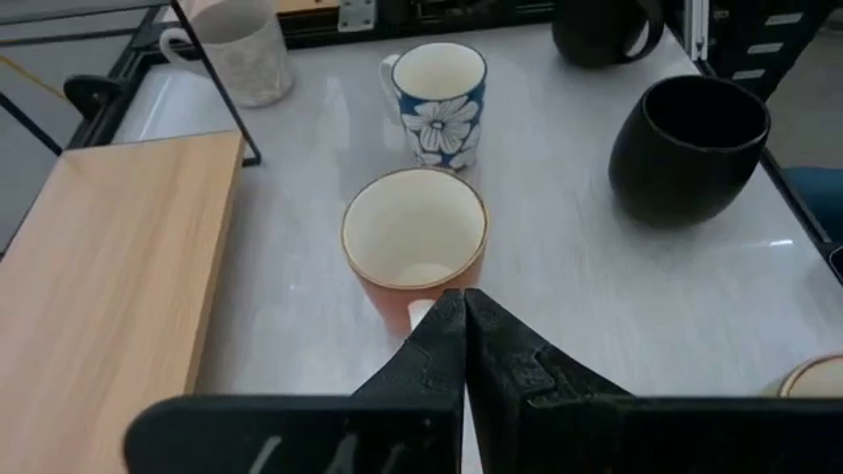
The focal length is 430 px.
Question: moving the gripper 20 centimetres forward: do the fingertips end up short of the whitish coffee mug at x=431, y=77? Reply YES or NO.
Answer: YES

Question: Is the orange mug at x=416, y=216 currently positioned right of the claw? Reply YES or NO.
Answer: NO

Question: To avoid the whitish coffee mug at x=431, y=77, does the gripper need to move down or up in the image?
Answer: down

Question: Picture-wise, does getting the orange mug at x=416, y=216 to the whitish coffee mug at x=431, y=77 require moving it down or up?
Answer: up

